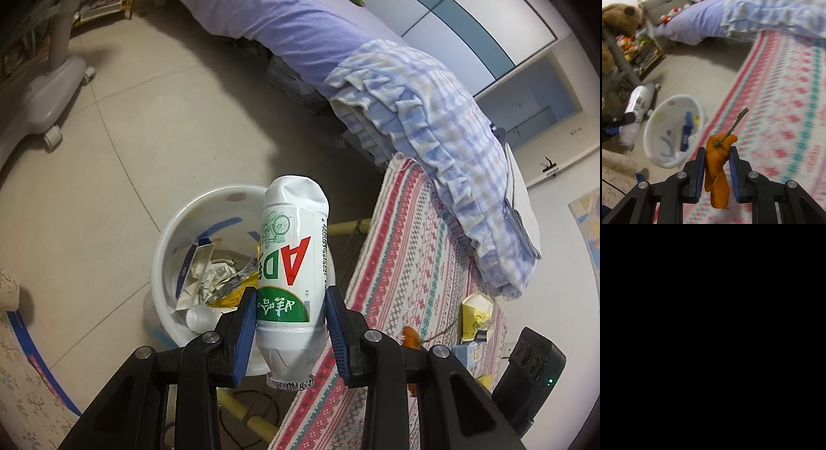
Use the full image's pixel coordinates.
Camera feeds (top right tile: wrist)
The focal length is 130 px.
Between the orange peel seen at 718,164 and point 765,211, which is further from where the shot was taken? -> the orange peel seen at 718,164
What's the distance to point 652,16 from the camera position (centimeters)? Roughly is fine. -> approximately 104 cm
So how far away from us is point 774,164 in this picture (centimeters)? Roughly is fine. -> approximately 15 cm
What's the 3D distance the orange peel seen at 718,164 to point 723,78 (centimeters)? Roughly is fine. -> approximately 72 cm
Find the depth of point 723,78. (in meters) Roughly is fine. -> approximately 0.76 m
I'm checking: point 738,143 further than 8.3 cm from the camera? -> yep
